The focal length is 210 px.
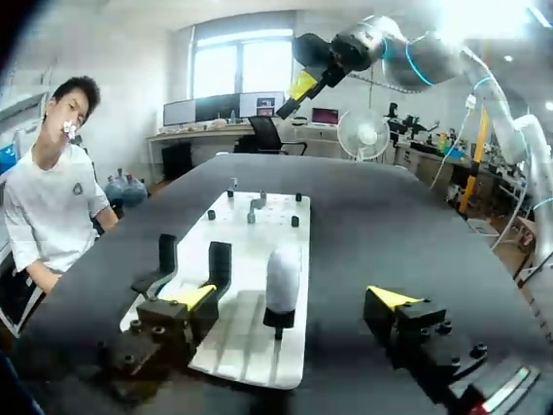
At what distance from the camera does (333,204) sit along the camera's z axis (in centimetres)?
34.4

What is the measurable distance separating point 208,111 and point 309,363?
2830 mm

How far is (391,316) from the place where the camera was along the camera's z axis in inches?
2.76

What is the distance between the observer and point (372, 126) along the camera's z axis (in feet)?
3.477

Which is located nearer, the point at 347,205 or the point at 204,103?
the point at 347,205

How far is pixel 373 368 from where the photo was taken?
10.1cm

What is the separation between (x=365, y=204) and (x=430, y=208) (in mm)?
158

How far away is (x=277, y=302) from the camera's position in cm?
12.2

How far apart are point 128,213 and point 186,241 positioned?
0.640 feet

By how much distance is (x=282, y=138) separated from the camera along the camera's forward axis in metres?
2.397

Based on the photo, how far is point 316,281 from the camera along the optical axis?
0.616ft

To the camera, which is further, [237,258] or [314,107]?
[314,107]

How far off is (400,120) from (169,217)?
188.6 centimetres

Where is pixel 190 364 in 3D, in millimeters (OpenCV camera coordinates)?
(-62, 108, 102)

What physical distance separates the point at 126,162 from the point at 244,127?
62.63 inches

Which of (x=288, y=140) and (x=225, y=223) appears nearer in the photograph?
(x=225, y=223)

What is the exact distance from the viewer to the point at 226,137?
282.1 cm

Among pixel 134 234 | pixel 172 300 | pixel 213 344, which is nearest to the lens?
pixel 172 300

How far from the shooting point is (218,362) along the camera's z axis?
10.7 cm

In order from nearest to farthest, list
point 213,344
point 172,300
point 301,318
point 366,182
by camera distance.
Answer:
point 172,300 < point 213,344 < point 301,318 < point 366,182

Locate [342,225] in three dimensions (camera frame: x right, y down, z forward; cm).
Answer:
(9.4, 2.6, 28.1)

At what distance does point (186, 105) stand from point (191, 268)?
114.20 inches

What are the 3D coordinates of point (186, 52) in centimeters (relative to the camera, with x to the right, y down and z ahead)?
(-149.5, -247.9, 234.6)
